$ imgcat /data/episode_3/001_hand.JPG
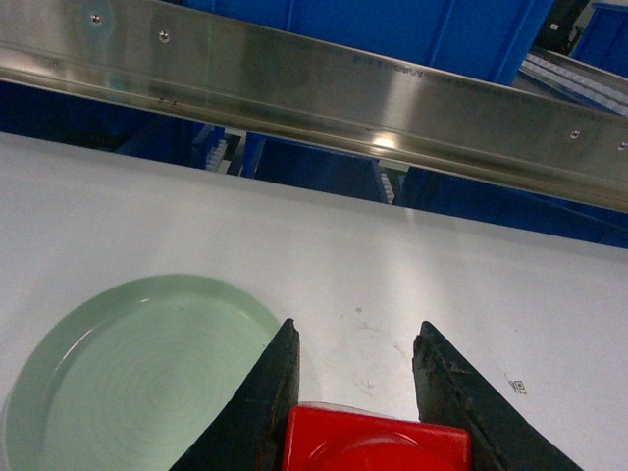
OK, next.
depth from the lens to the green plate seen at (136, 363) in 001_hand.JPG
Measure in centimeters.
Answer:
The distance from the camera to the green plate seen at (136, 363) in 001_hand.JPG is 28.5cm.
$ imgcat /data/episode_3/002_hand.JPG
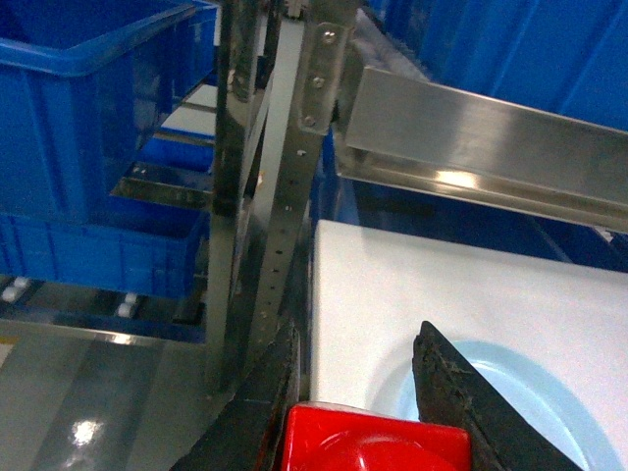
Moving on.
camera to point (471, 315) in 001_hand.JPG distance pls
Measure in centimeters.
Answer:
As far as I can tell, point (471, 315) in 001_hand.JPG is 39.9cm from the camera.
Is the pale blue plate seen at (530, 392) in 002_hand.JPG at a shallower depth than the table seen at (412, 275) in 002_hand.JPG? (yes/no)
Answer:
yes
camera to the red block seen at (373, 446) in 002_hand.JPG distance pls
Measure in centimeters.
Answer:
The distance between the lens and the red block seen at (373, 446) in 002_hand.JPG is 6.5cm.
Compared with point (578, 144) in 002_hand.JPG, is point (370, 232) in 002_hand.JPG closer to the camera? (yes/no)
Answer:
no
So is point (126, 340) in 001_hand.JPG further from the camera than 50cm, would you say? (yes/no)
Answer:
no
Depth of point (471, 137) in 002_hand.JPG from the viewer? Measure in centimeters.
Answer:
From where the picture was taken, point (471, 137) in 002_hand.JPG is about 35.3cm away.
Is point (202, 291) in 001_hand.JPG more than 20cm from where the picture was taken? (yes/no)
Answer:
yes
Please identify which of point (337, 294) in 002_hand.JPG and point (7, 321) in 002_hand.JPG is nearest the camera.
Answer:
In the comparison between point (337, 294) in 002_hand.JPG and point (7, 321) in 002_hand.JPG, the closer to the camera is point (337, 294) in 002_hand.JPG.
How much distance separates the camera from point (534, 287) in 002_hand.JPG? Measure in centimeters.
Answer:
The estimated depth of point (534, 287) in 002_hand.JPG from the camera is 45.4cm.
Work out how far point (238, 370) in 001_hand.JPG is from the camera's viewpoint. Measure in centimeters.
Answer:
Measured from the camera, point (238, 370) in 001_hand.JPG is 29.8cm away.
